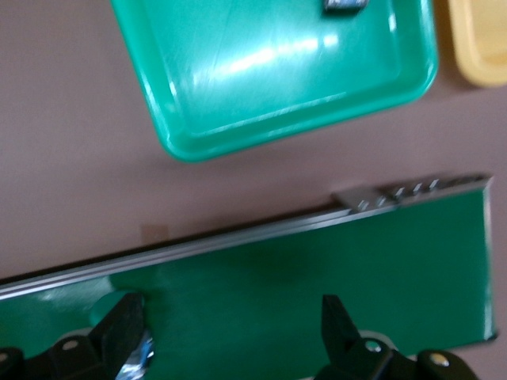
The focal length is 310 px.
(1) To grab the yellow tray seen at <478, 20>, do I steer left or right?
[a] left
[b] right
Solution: [b] right
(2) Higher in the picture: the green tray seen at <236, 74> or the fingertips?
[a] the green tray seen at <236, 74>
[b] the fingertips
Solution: [a] the green tray seen at <236, 74>
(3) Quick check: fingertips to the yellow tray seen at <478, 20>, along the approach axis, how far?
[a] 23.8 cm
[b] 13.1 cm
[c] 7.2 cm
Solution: [b] 13.1 cm
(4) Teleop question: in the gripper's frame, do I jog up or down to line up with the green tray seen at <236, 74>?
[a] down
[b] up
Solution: [b] up
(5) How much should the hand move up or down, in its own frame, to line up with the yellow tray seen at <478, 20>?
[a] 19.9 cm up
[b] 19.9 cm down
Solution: [a] 19.9 cm up
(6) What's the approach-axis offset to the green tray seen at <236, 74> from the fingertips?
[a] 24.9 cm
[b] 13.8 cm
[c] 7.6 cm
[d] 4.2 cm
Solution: [b] 13.8 cm
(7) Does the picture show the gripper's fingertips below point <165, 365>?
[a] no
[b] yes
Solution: [a] no
